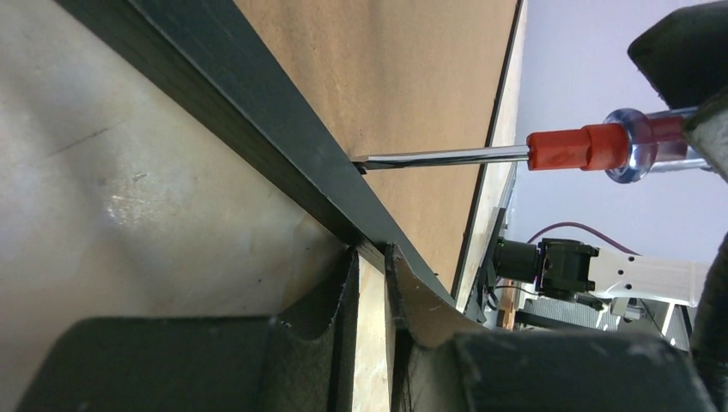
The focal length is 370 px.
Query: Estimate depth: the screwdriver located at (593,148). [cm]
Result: 10.7 cm
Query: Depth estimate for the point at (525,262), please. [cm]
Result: 55.9 cm
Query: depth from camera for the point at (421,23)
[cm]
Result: 18.8 cm
